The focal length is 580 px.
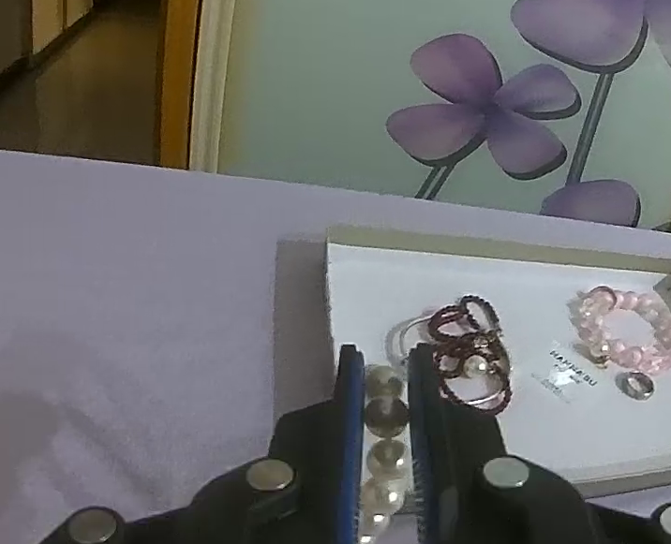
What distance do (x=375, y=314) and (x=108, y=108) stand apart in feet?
7.212

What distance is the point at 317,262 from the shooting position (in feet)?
1.237

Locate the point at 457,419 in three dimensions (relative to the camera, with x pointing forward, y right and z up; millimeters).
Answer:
(91, 20, -25)

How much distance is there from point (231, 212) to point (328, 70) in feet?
1.280

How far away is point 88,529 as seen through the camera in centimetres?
6.8

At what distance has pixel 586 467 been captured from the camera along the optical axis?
276 mm

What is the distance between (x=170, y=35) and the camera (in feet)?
2.129

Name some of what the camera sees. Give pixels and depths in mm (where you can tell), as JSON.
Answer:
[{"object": "lilac table", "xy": [13, 315], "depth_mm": 293}, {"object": "pink bracelet", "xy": [626, 328]}, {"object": "pearl strand", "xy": [382, 451]}, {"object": "label", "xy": [560, 370], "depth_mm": 331}, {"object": "ring", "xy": [635, 386]}]

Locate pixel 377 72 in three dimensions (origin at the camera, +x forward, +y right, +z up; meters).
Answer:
(0.724, 0.053, 0.262)

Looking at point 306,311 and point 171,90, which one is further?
point 171,90

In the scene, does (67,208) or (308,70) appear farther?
(308,70)

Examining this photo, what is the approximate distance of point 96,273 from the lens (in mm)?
332

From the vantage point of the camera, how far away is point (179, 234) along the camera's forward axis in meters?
0.376

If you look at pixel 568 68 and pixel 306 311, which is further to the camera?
pixel 568 68

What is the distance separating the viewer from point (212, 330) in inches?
12.46

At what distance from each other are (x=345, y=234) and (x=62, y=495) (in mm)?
233

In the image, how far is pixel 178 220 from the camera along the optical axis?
15.27 inches

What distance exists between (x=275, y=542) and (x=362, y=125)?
740 millimetres
